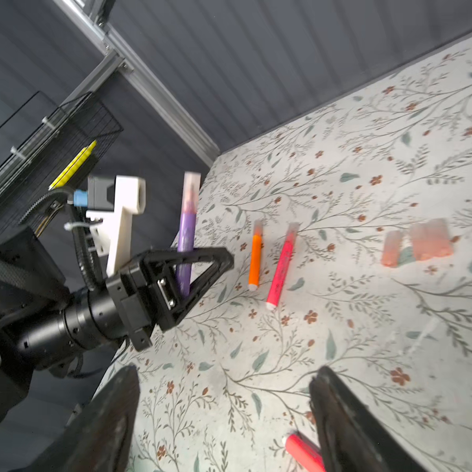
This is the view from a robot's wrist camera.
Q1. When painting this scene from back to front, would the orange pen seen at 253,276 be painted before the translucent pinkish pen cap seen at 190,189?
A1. Yes.

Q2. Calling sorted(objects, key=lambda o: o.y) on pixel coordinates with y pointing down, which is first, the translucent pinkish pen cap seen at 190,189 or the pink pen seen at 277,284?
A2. The translucent pinkish pen cap.

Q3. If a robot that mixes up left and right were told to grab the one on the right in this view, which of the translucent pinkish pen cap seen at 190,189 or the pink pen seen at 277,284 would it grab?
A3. The translucent pinkish pen cap.

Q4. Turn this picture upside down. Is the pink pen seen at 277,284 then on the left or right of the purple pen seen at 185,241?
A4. Left.

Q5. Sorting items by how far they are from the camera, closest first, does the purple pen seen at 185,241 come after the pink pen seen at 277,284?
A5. No.

